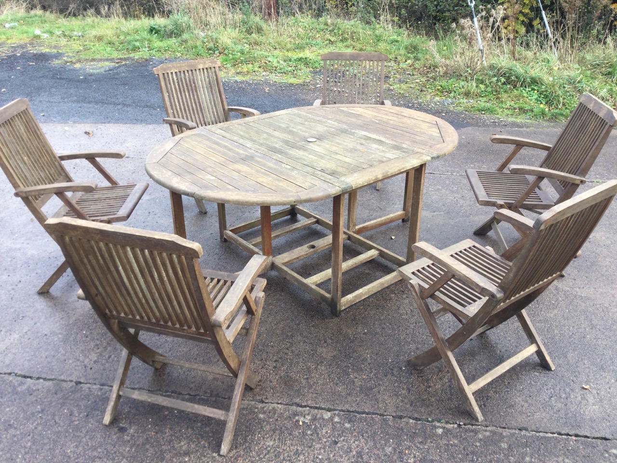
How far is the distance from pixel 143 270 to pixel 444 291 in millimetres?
1423

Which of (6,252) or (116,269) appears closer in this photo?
(116,269)

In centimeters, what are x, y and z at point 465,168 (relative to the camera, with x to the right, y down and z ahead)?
(162, -65, 482)

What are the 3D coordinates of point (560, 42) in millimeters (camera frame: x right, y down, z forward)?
(4134, -3092, 7652)

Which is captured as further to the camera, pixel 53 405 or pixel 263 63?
pixel 263 63

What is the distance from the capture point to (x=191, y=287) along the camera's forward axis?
1740 millimetres

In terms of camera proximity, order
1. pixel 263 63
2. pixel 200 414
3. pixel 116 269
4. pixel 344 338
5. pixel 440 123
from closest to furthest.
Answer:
pixel 116 269 → pixel 200 414 → pixel 344 338 → pixel 440 123 → pixel 263 63

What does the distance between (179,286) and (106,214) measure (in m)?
1.45

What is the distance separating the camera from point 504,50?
23.4 feet

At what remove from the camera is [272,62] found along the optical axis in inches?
323

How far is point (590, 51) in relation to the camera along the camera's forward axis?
7.32m

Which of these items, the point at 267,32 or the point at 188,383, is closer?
the point at 188,383

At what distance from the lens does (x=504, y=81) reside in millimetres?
6750

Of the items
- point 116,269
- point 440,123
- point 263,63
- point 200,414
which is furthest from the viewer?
point 263,63

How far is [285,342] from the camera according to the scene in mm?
2697

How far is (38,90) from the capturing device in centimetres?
714

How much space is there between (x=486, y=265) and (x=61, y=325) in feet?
8.15

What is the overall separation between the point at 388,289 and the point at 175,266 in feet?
5.93

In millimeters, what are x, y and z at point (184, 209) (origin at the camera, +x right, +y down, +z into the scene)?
(-1107, -201, 4184)

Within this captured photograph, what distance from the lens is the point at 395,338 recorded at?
271cm

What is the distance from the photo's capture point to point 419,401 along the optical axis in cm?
230

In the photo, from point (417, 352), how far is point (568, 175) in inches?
58.6

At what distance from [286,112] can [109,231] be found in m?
2.30
